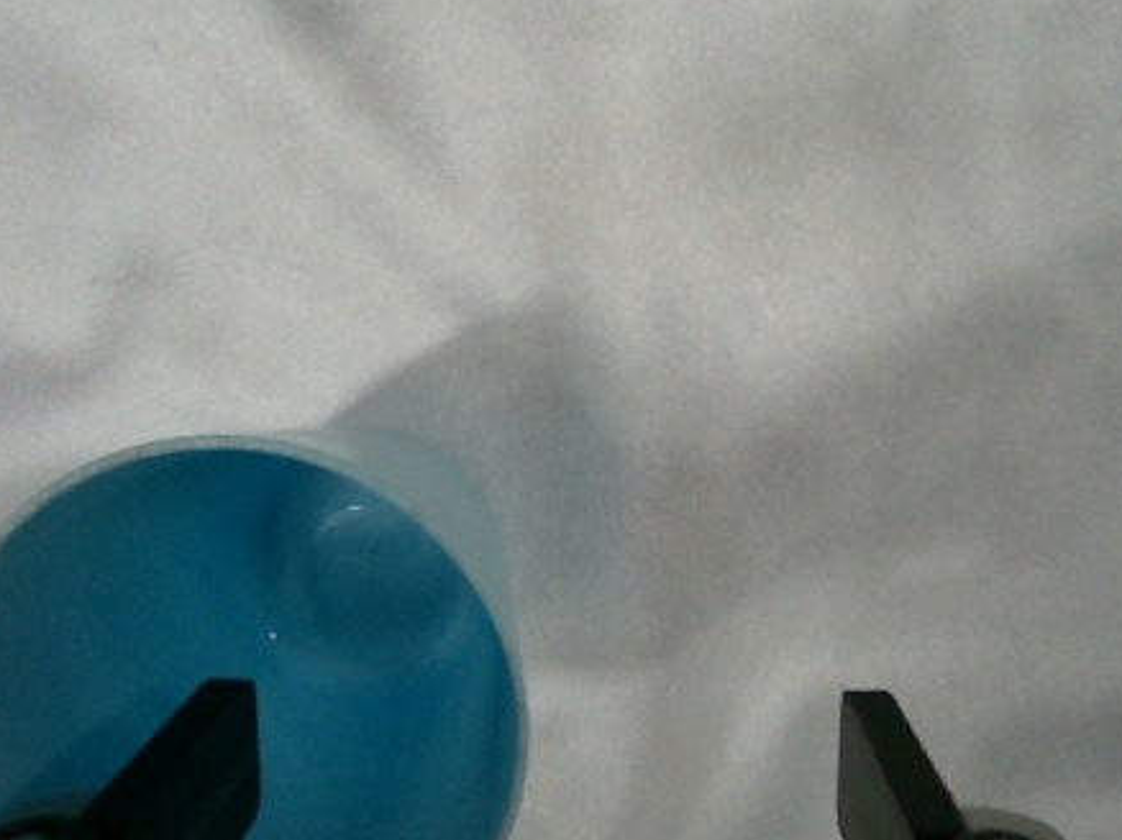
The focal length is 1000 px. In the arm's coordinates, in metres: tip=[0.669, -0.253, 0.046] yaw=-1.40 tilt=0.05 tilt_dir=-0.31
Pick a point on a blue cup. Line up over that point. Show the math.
Blue cup: pixel (324, 564)
Going straight down, the gripper lands at: (558, 649)
Offset right in the image ≈ -0.049 m
Offset up in the image ≈ 0.019 m
Image right, in the arm's axes = (cos(yaw), sin(yaw)) = (cos(-1.40), sin(-1.40)) = (0.170, -0.985)
Image up, in the arm's axes = (-sin(yaw), cos(yaw)) = (0.985, 0.170)
Move = offset right × image right + offset up × image up = -0.049 × (0.170, -0.985) + 0.019 × (0.985, 0.170) = (0.010, 0.051) m
Goal = tip + move = (0.669, -0.253) + (0.010, 0.051) = (0.679, -0.202) m
Length of the move = √(0.010² + 0.051²) = 0.052 m
Already lined up (within 0.02 m)? 0.052 ≥ 0.02, so no
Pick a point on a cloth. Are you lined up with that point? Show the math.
Cloth: pixel (856, 162)
Going straight down, the gripper lands at: (558, 649)
Offset right in the image ≈ 0.064 m
Offset up in the image ≈ 0.100 m
Image right, in the arm's axes = (cos(yaw), sin(yaw)) = (cos(-1.40), sin(-1.40)) = (0.170, -0.985)
Image up, in the arm's axes = (-sin(yaw), cos(yaw)) = (0.985, 0.170)
Move = offset right × image right + offset up × image up = 0.064 × (0.170, -0.985) + 0.100 × (0.985, 0.170) = (0.109, -0.046) m
Goal = tip + move = (0.669, -0.253) + (0.109, -0.046) = (0.778, -0.299) m
Length of the move = √(0.109² + (-0.046)²) = 0.118 m
Lined up (within 0.02 m)? 0.118 ≥ 0.02, so no
